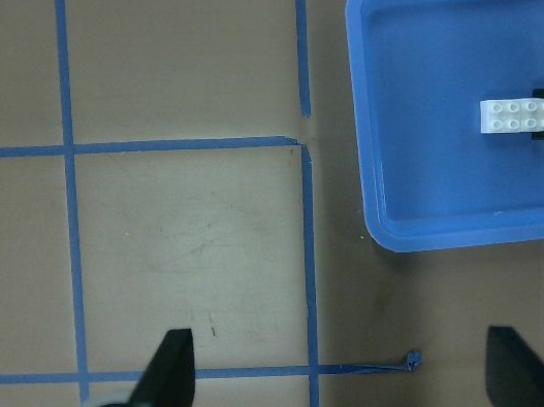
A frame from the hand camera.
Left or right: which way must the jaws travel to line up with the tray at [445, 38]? right
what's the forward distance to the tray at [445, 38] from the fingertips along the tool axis 337 millimeters
